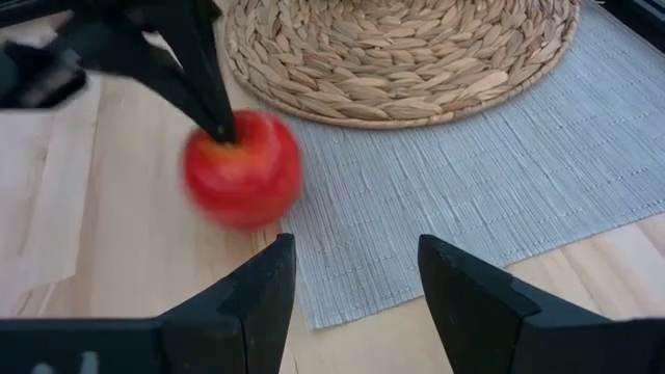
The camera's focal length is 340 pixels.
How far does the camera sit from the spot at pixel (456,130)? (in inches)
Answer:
11.0 inches
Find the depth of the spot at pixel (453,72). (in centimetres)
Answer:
29.8 centimetres
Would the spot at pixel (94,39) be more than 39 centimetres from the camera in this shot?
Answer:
No
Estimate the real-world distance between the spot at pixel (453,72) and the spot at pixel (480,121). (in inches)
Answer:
2.0 inches
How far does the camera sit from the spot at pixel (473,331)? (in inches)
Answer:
3.0 inches
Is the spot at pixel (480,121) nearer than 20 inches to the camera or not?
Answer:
Yes
